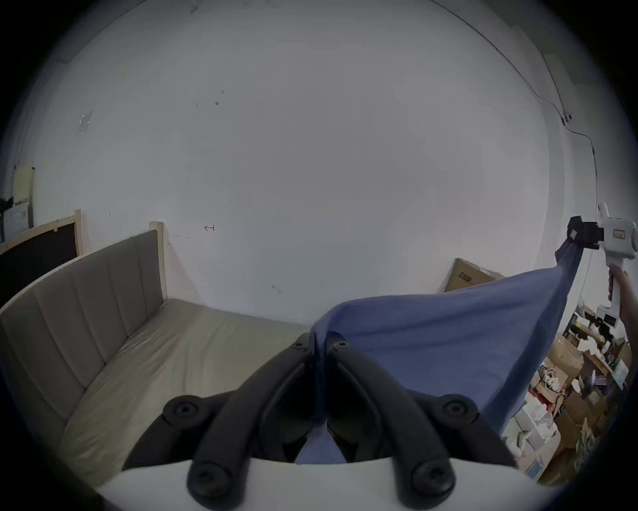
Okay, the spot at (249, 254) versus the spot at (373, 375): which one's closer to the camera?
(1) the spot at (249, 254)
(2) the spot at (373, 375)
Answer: (2) the spot at (373, 375)
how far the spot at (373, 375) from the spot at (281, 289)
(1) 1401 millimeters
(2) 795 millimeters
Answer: (2) 795 millimeters
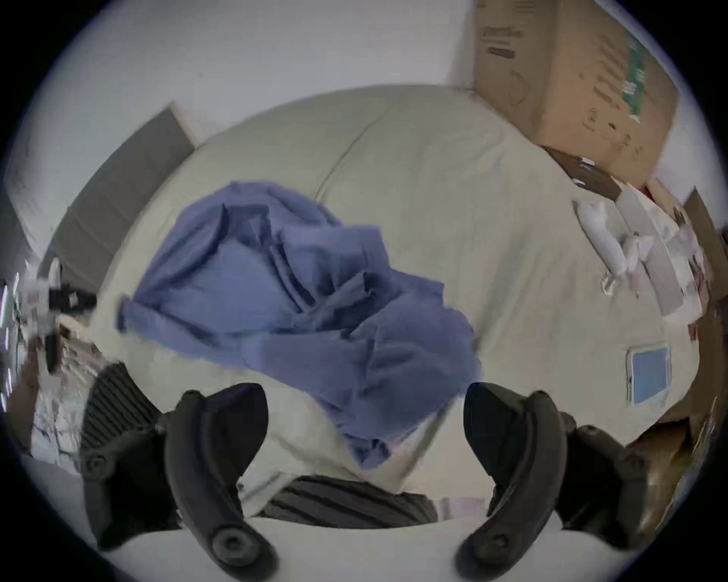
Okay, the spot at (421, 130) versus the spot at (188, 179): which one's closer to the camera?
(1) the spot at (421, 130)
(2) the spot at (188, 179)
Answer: (1) the spot at (421, 130)
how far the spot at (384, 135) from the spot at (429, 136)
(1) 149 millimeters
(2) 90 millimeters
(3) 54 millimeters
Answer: (2) 90 millimeters
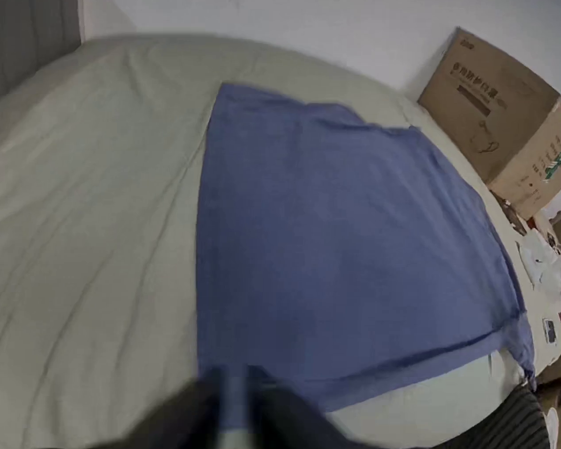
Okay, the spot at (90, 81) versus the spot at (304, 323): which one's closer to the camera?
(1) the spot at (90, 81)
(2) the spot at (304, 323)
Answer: (2) the spot at (304, 323)
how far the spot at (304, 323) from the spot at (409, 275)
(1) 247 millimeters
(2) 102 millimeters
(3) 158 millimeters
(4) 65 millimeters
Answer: (3) 158 millimeters
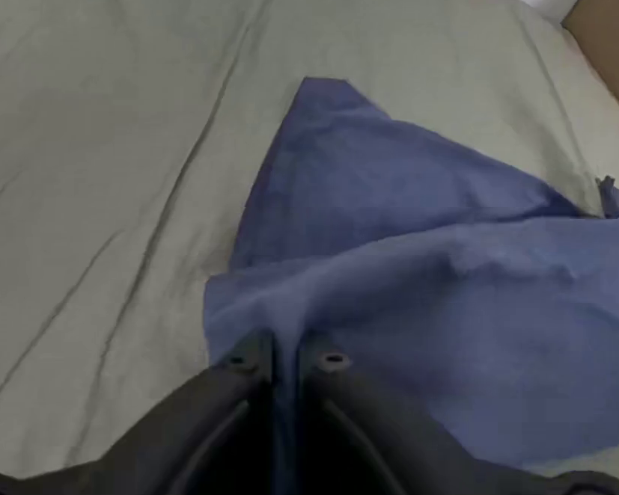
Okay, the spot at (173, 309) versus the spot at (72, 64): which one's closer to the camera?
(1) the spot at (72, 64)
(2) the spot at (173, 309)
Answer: (2) the spot at (173, 309)
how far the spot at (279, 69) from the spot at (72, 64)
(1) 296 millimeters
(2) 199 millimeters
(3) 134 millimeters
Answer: (2) 199 millimeters
